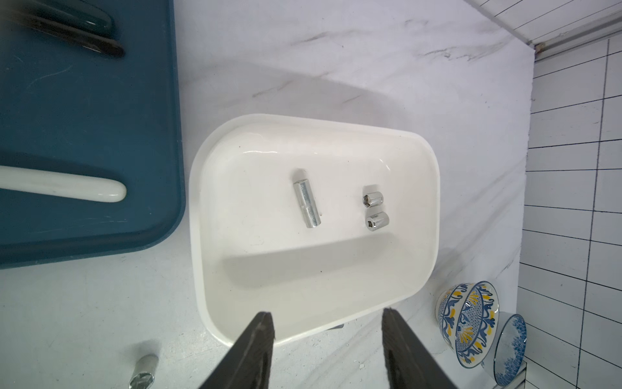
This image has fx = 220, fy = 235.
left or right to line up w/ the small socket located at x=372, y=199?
right

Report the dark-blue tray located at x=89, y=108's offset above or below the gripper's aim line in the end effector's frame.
up: 69 mm

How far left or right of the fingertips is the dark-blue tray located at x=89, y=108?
left: 163 mm

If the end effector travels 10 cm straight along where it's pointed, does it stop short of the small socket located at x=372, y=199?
yes

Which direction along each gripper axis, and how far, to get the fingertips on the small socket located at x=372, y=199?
right: 65 mm, down: 36 mm, forward: 171 mm

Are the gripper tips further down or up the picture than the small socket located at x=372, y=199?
down

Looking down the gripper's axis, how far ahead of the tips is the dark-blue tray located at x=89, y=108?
~102 mm

